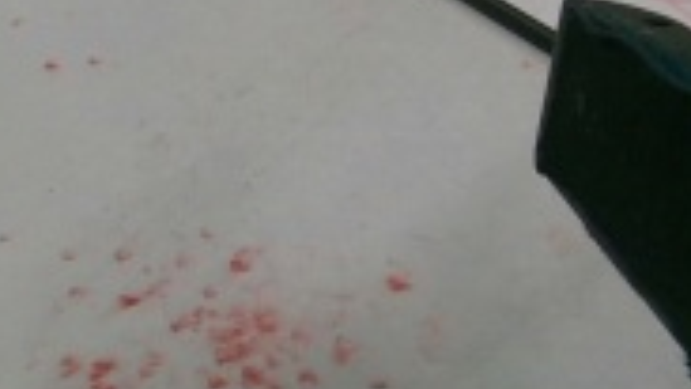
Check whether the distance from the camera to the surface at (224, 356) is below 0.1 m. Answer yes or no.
No.

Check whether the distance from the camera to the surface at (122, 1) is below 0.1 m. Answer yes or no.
No.

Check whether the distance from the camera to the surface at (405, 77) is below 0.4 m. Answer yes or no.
Yes.

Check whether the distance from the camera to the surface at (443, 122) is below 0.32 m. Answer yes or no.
Yes.

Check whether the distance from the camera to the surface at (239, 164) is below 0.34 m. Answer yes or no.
Yes.

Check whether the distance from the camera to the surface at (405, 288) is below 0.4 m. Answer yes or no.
Yes.

